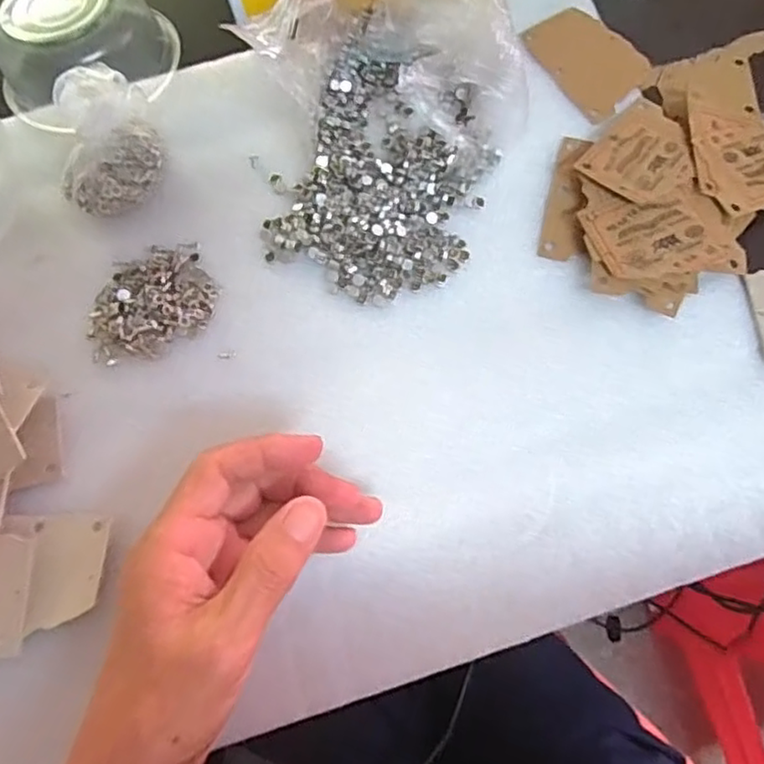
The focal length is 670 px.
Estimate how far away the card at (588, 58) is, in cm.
40.7
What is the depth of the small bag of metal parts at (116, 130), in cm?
37.2
